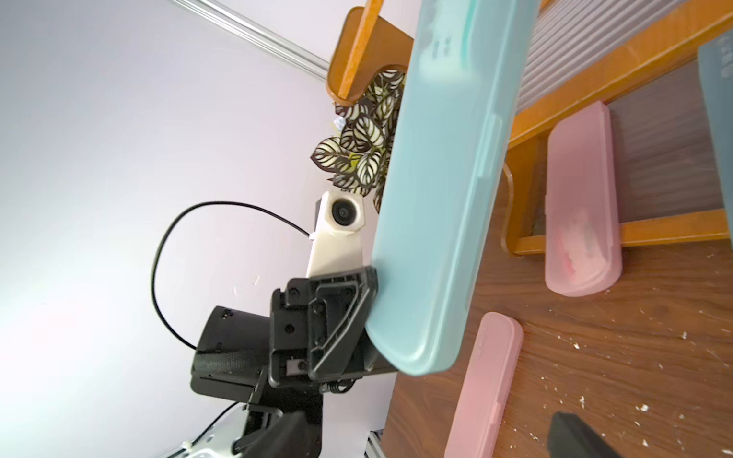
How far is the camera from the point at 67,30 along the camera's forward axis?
0.718 m

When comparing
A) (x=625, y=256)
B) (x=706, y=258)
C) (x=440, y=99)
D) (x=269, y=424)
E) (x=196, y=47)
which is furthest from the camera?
(x=196, y=47)

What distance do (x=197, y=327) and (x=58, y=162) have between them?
0.372m

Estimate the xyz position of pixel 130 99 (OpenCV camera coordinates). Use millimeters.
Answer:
(-462, -237, 728)

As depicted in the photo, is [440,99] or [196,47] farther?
[196,47]

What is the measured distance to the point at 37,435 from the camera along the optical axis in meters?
0.616

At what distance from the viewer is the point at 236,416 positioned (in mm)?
345

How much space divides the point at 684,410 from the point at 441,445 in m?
0.354

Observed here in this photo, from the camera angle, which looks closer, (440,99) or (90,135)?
(440,99)

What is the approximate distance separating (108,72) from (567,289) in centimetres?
88.7

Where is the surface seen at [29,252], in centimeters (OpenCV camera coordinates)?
(-58.3, 4.2, 65.2)

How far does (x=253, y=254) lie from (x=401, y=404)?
0.436 metres

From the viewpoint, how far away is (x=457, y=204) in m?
0.141

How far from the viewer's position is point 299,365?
0.764 feet

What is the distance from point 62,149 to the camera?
68.7 cm

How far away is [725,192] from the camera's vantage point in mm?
190

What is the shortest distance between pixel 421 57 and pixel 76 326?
765mm

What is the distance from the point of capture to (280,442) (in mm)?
92

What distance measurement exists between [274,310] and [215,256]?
541 millimetres

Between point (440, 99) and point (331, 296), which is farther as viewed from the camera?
point (331, 296)

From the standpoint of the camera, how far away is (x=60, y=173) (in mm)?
681

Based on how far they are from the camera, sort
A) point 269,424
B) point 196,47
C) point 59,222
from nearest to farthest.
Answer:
point 269,424 < point 59,222 < point 196,47

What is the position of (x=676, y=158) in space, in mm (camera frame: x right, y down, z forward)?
(275, -59, 254)
